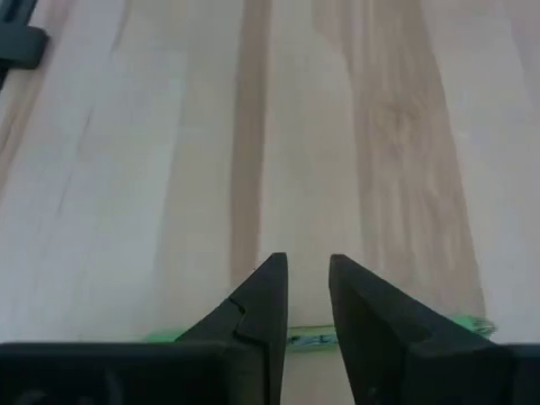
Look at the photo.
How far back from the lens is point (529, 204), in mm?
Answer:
Roughly 159 millimeters.
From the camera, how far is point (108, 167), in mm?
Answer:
Around 174 millimeters.
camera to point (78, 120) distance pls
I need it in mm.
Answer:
Roughly 187 millimeters.
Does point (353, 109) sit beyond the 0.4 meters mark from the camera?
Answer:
No.
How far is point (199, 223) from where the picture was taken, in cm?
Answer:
I'd say 16.1 centimeters.
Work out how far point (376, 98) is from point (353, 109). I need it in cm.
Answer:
Just about 1.4 centimeters.
